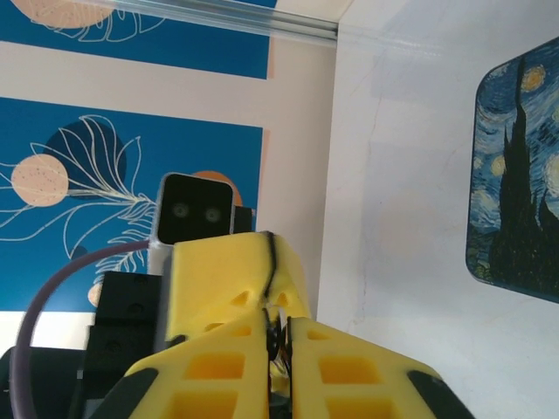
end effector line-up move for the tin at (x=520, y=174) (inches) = right: 5, up: 0
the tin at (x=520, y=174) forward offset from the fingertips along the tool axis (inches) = 4
